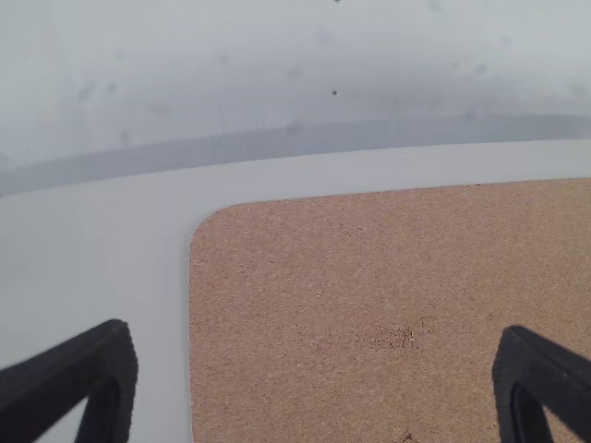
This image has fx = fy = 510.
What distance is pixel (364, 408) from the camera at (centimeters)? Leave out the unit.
27

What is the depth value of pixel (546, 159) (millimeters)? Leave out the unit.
407

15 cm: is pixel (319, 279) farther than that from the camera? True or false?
True

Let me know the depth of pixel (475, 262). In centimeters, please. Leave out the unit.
34

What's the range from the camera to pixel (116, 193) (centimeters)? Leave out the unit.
38

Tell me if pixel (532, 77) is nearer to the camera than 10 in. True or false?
False

